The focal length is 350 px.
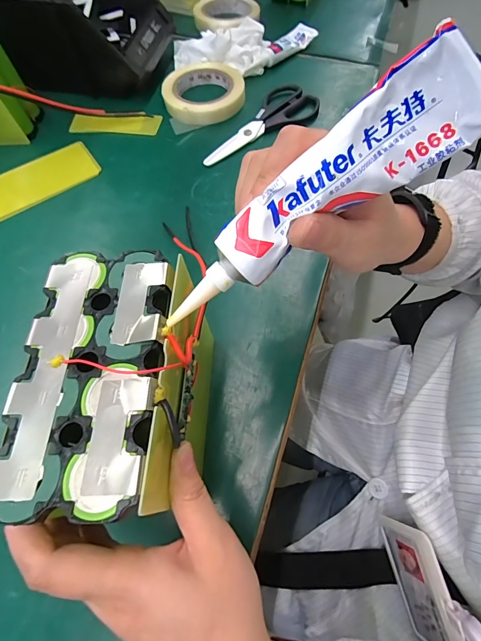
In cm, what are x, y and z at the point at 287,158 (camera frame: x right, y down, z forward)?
(2.2, -7.4, 15.5)

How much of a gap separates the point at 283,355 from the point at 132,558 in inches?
7.48

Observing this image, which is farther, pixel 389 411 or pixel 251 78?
pixel 251 78

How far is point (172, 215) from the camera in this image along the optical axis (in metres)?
0.406

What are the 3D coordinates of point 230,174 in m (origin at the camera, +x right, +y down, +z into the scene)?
(-0.010, -0.183, 0.428)

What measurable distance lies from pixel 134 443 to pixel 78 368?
4.9 cm

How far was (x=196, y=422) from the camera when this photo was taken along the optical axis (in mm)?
313

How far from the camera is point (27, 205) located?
0.432 metres

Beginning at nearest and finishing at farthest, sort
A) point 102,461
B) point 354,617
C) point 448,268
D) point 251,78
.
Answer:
1. point 102,461
2. point 448,268
3. point 354,617
4. point 251,78

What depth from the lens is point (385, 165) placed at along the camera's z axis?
0.151m

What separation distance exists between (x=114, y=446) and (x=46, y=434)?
33 millimetres

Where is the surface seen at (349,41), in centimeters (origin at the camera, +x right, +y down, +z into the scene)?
(18.5, -47.1, 54.8)

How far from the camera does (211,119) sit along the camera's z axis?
0.465 m

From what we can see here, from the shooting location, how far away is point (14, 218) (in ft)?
1.389

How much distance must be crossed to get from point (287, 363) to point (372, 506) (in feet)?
0.584

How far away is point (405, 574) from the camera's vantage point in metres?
0.319

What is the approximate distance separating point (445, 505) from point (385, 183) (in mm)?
264

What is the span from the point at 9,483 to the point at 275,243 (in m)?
0.157

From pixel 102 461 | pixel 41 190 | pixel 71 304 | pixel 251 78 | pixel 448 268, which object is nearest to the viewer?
pixel 102 461

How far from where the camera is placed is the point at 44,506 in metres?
0.163

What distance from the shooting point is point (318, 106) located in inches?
18.35

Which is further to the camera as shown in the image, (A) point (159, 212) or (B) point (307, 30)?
(B) point (307, 30)

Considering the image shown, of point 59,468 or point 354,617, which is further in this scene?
point 354,617
